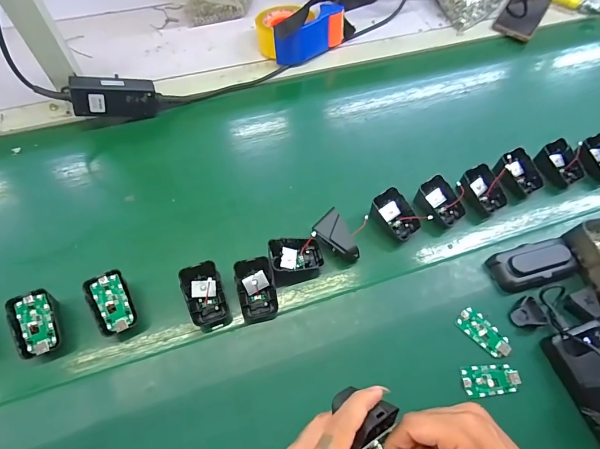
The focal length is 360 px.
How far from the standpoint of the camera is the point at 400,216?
0.499 metres

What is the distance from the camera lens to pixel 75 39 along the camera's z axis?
670 mm

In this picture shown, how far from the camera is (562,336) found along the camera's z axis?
417 mm

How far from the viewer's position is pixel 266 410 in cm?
40.4

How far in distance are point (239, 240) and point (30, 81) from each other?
0.418 m

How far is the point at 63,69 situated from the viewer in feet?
1.693

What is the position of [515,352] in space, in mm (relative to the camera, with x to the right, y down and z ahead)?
(254, 152, 430)

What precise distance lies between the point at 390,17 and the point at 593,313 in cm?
63.4

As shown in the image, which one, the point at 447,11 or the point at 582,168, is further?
the point at 447,11

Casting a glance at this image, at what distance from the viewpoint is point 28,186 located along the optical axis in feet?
1.681

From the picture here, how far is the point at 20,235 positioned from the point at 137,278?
0.190m

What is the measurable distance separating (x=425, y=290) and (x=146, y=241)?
0.478 meters

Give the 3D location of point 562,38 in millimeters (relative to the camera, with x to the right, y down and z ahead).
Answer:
(555, -394, 779)

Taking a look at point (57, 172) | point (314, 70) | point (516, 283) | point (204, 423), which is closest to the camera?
point (204, 423)

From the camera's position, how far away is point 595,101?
2.180 feet

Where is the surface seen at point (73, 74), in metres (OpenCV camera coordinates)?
(-0.332, -0.220, 0.525)

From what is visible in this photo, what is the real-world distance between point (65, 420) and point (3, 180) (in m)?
0.351

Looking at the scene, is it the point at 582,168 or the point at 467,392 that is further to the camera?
the point at 582,168

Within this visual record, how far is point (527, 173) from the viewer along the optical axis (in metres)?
0.541

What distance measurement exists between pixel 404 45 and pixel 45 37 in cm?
61.5

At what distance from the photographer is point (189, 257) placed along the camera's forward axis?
0.689 metres

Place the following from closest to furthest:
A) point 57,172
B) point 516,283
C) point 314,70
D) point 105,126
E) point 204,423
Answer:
1. point 204,423
2. point 516,283
3. point 57,172
4. point 105,126
5. point 314,70

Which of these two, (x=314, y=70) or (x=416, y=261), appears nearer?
(x=416, y=261)
